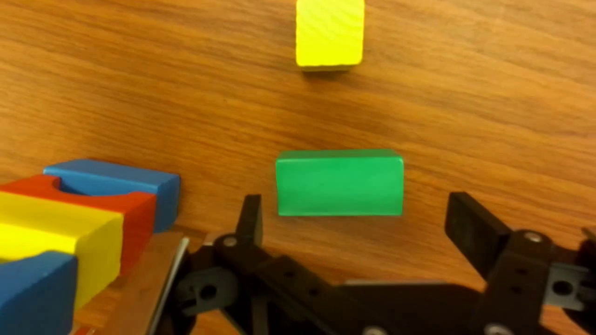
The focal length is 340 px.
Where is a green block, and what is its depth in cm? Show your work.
Location: (336, 183)
Endpoints: (277, 183), (403, 182)
Apparent size = √((403 - 277)² + (183 - 182)²) = 126 px
True size ≈ 6.0 cm
Depth = focal length × true size / apparent size = 340 × 6.0 / 126 = 16.2 cm
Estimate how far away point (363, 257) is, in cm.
20.5
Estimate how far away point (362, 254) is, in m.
0.205
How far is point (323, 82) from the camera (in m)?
0.186
